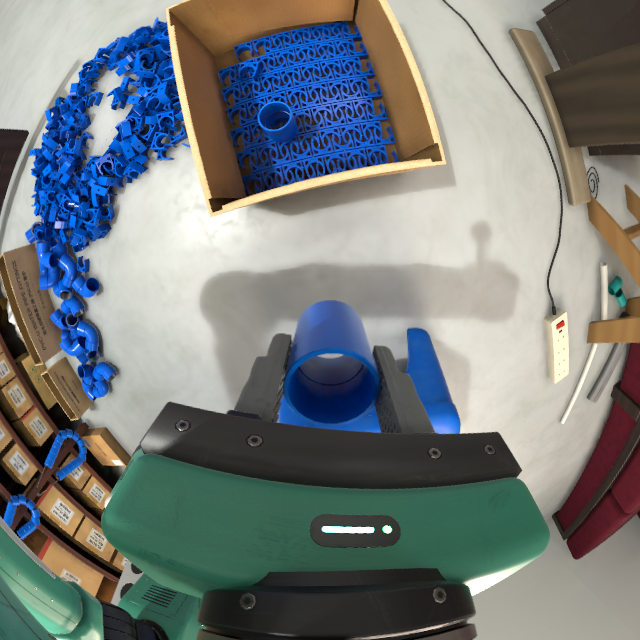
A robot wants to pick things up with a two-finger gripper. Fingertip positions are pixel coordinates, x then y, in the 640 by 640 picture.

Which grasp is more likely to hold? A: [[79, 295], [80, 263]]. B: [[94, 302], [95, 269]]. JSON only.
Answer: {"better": "B", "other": "slips"}

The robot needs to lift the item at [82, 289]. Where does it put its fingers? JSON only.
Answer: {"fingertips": [[93, 268], [93, 302]]}

